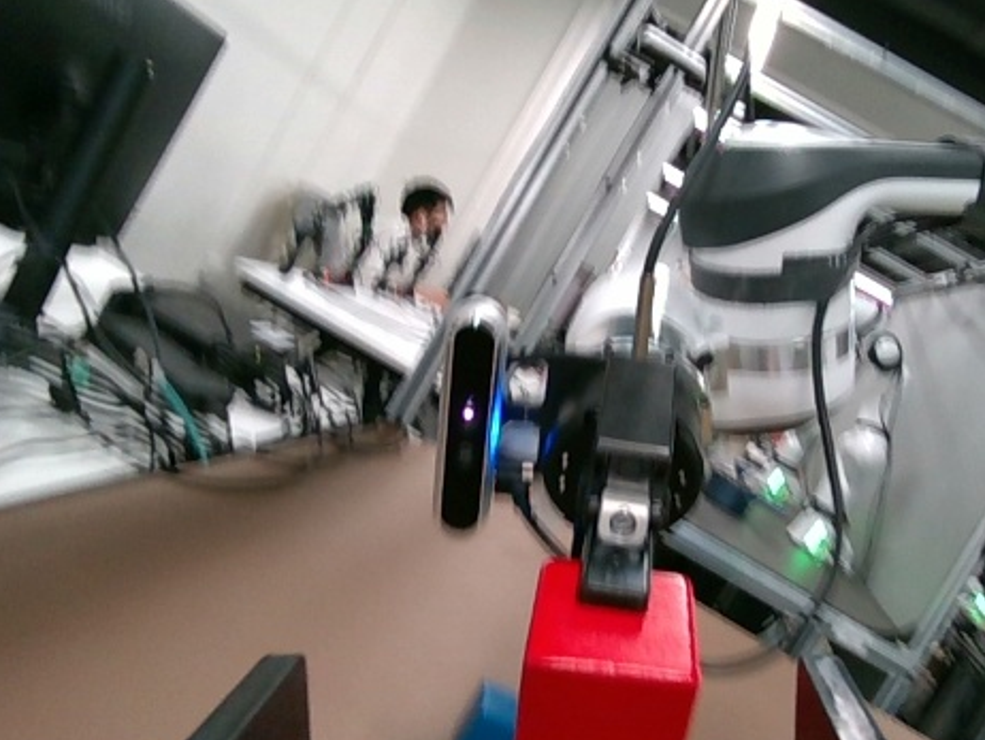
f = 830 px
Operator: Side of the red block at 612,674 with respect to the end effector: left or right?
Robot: right
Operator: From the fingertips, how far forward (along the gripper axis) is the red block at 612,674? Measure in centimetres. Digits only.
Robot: 10.0
